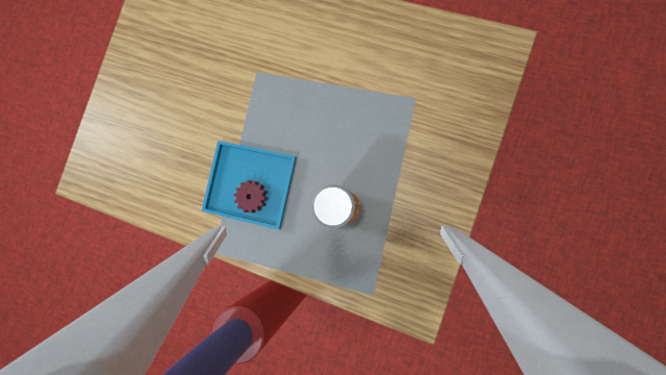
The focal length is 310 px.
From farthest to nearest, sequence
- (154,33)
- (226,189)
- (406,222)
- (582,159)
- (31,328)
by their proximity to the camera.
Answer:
(31,328), (582,159), (154,33), (226,189), (406,222)

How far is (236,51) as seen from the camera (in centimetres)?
55.9

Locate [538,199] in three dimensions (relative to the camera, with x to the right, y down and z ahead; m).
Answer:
(0.782, 0.046, 1.195)

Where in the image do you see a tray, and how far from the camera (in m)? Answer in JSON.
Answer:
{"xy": [244, 169], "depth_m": 0.537}

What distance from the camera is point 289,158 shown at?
52.5cm

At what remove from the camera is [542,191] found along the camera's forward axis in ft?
3.92

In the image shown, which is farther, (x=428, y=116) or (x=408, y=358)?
(x=408, y=358)

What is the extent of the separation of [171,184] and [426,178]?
0.44m

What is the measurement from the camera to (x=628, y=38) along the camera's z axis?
119.0cm

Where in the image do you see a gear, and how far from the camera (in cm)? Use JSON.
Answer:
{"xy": [247, 199], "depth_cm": 51.3}

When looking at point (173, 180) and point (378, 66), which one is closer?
point (378, 66)

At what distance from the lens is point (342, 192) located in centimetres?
37.8

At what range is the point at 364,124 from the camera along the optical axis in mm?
516

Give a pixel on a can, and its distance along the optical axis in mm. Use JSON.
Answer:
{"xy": [335, 206], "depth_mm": 378}

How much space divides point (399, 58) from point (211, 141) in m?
0.35

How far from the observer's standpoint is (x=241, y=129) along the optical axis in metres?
0.55

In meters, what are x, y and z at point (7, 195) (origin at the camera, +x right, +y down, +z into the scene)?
(-1.595, 0.038, 1.541)

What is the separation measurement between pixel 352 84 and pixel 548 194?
105.0 cm

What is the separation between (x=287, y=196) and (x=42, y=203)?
5.418 ft

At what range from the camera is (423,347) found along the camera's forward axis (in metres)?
1.22
